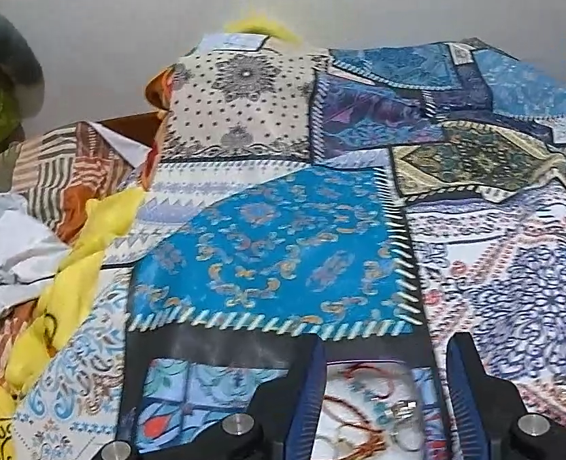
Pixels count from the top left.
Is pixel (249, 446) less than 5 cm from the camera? no
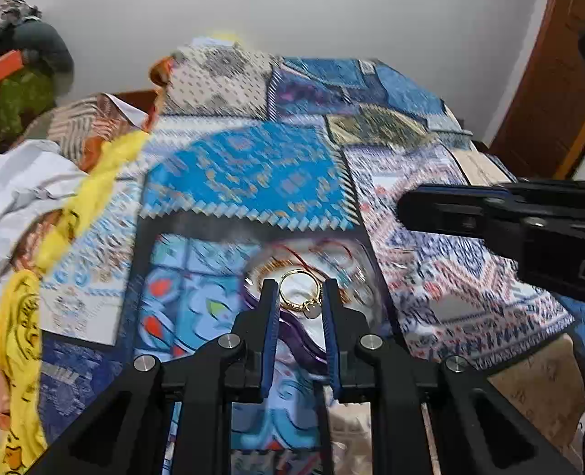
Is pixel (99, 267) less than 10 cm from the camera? no
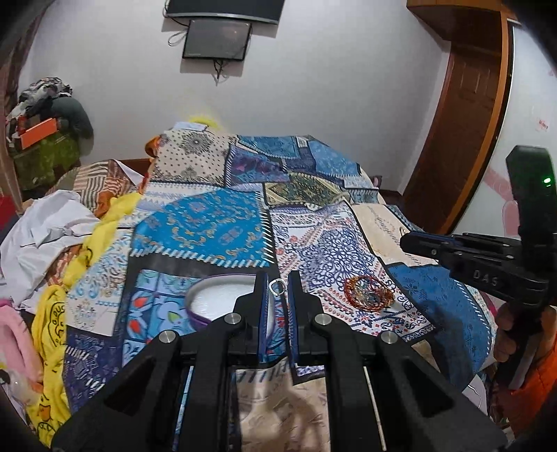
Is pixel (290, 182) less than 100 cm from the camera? yes
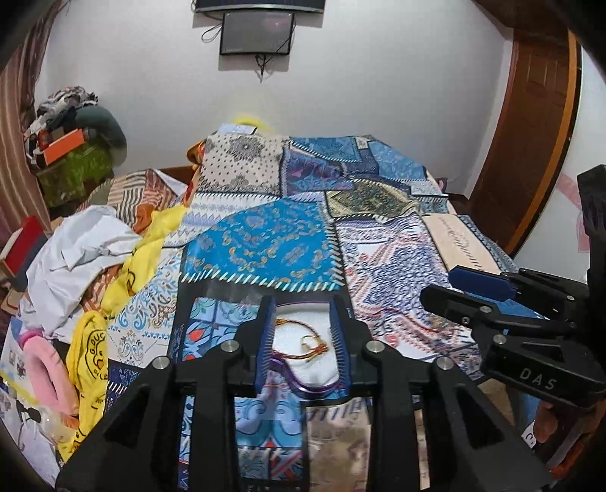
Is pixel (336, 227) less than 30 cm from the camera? no
